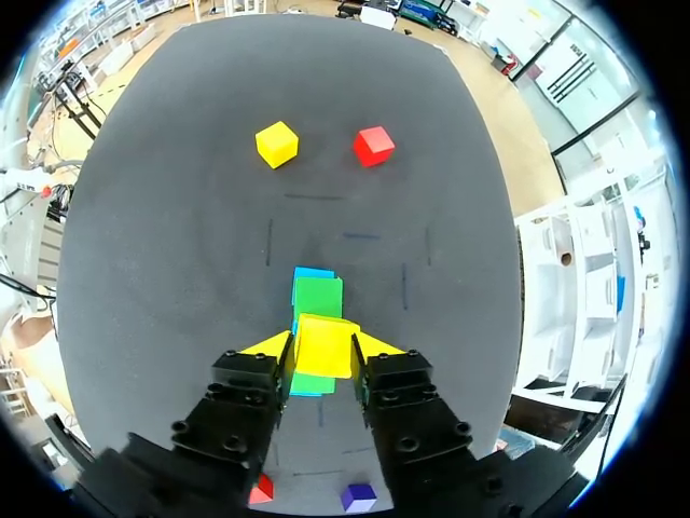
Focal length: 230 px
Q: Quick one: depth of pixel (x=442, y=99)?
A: around 29.0 cm
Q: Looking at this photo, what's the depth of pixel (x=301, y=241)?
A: around 20.6 cm
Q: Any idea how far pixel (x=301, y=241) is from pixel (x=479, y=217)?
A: around 22.9 cm
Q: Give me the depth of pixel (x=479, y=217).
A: around 25.1 cm
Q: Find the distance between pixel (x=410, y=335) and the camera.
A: around 20.7 cm
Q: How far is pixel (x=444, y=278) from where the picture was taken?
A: around 22.5 cm
